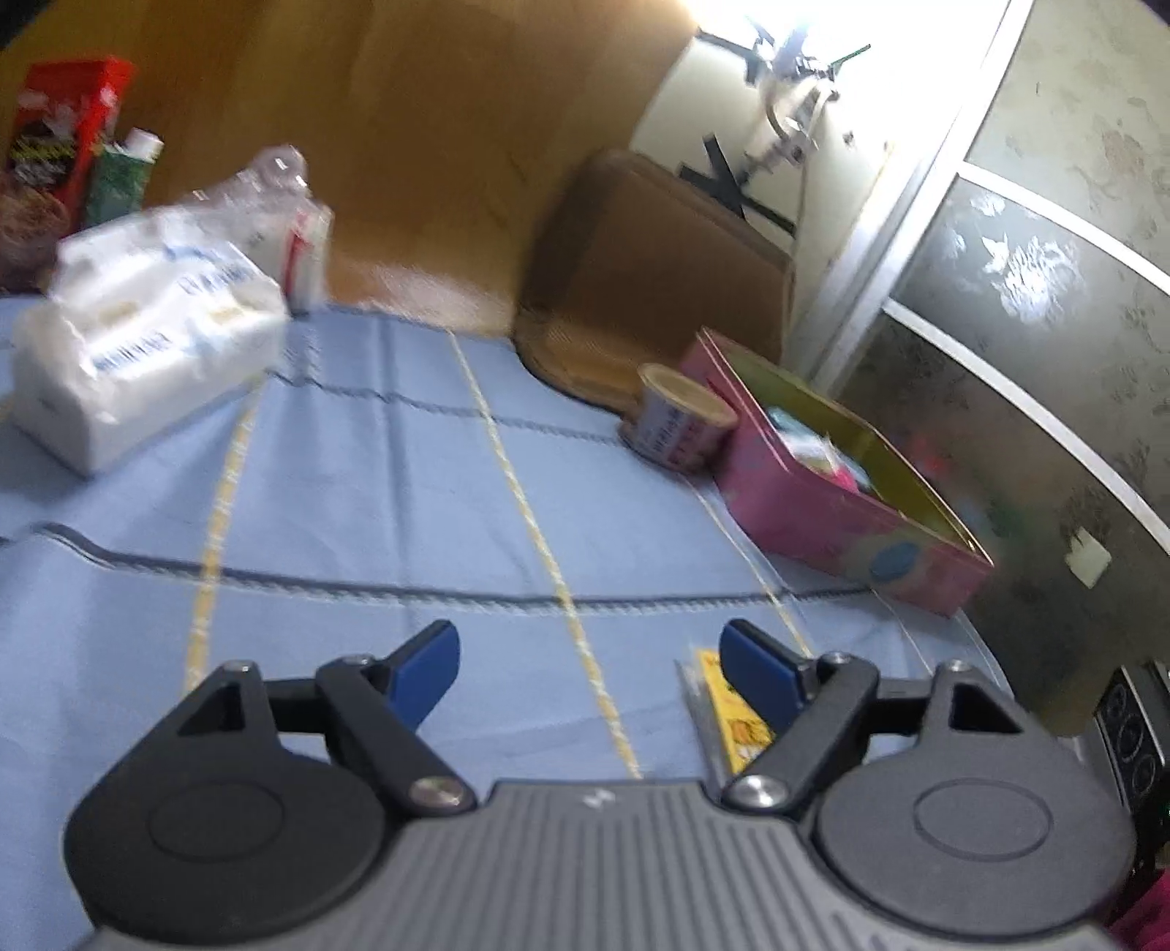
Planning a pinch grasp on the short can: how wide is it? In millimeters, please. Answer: 73
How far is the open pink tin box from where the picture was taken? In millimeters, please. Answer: 360
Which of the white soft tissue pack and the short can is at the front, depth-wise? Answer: white soft tissue pack
